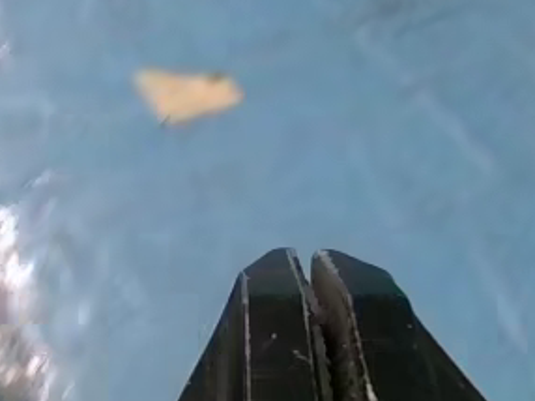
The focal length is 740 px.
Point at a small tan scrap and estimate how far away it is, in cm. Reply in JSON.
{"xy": [186, 92], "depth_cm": 21.9}
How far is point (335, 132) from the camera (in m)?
0.20
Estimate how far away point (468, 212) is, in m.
0.18
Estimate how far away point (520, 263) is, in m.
0.17
